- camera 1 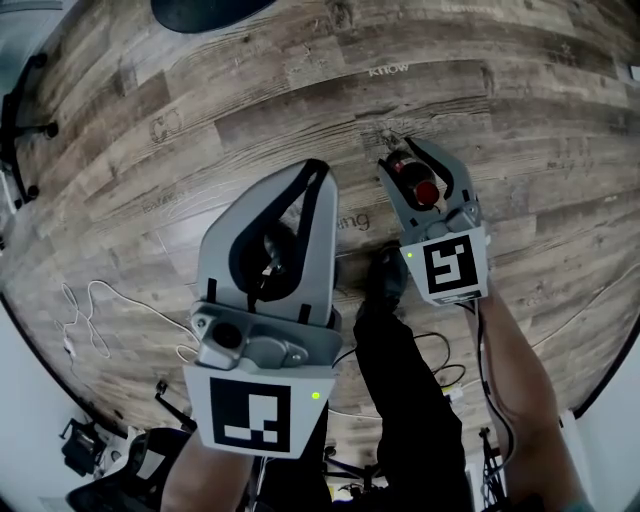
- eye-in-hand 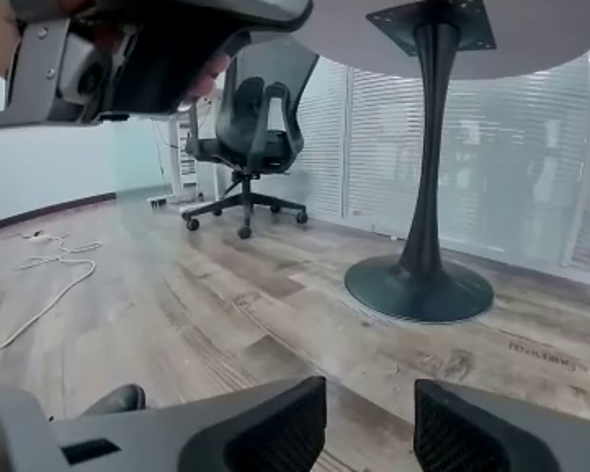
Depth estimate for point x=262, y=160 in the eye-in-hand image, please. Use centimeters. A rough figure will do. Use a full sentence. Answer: Seen from the camera, point x=262, y=160 in the eye-in-hand image lies at a depth of 119 centimeters.
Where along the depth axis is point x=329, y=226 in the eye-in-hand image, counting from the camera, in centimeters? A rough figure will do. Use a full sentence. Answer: The estimated depth of point x=329, y=226 in the eye-in-hand image from the camera is 132 centimeters.
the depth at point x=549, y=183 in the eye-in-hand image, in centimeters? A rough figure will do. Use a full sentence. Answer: The estimated depth of point x=549, y=183 in the eye-in-hand image from the camera is 54 centimeters.
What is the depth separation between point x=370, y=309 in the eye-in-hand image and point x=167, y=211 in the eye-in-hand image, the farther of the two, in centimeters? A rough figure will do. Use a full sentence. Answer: The front-to-back separation from point x=370, y=309 in the eye-in-hand image back to point x=167, y=211 in the eye-in-hand image is 155 centimeters.
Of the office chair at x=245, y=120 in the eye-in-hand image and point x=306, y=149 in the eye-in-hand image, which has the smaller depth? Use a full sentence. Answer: For the office chair at x=245, y=120 in the eye-in-hand image versus point x=306, y=149 in the eye-in-hand image, closer to the camera is the office chair at x=245, y=120 in the eye-in-hand image.
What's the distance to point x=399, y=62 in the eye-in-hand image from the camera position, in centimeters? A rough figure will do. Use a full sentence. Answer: From the lens, point x=399, y=62 in the eye-in-hand image is about 68 centimeters away.
